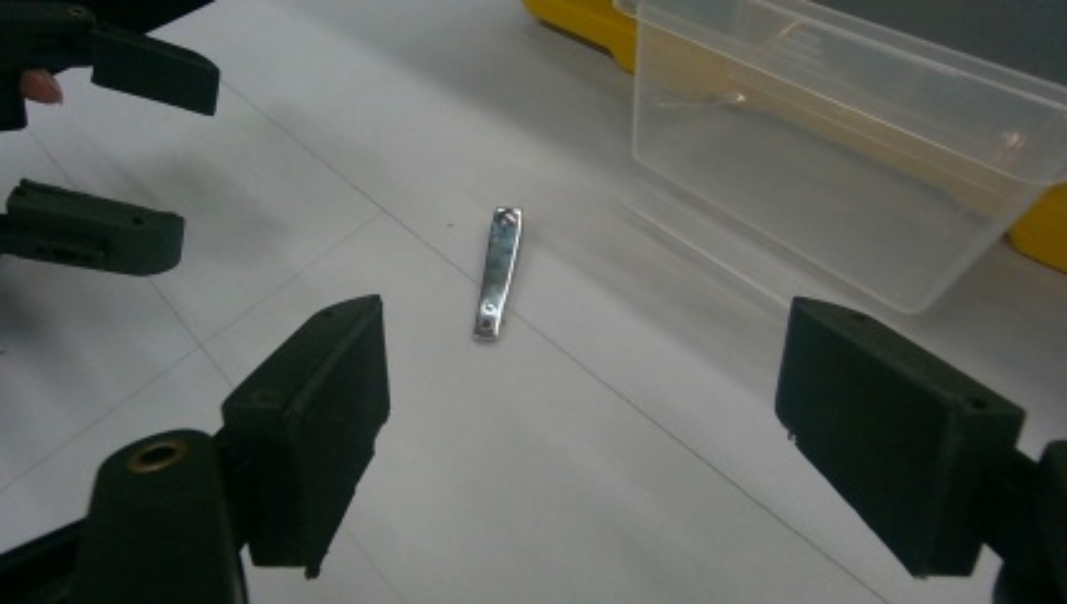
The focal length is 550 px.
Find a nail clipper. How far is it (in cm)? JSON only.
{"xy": [499, 273], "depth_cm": 21.1}
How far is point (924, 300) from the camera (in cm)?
16.7
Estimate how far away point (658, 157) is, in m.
0.203
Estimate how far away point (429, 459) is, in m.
0.183
